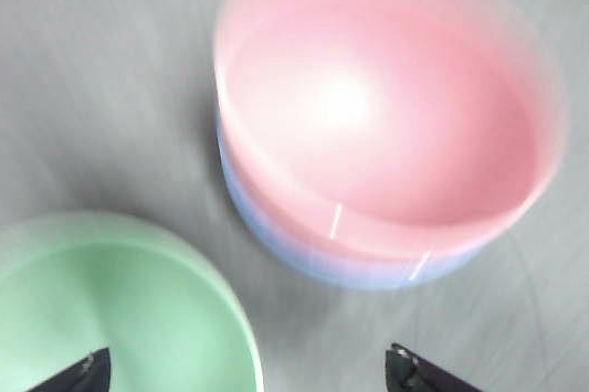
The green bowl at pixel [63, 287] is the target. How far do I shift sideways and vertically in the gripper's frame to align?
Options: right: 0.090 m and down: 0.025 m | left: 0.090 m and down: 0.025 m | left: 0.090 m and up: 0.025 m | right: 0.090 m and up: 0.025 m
left: 0.090 m and down: 0.025 m
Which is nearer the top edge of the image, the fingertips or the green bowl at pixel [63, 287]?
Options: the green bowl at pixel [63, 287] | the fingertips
the green bowl at pixel [63, 287]
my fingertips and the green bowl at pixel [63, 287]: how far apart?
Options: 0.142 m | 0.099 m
0.142 m
